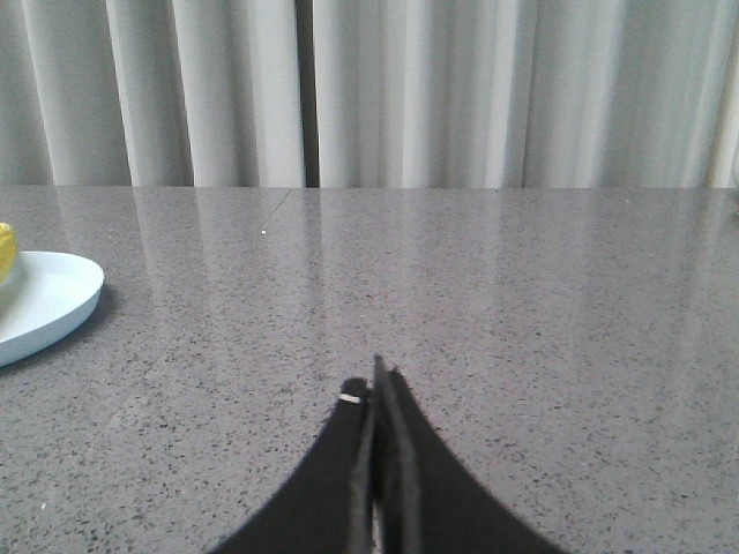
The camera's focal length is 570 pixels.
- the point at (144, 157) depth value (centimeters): 78
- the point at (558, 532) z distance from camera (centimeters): 22
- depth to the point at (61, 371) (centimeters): 33
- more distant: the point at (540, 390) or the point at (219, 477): point at (540, 390)
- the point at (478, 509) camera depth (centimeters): 7
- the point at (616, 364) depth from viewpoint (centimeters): 33
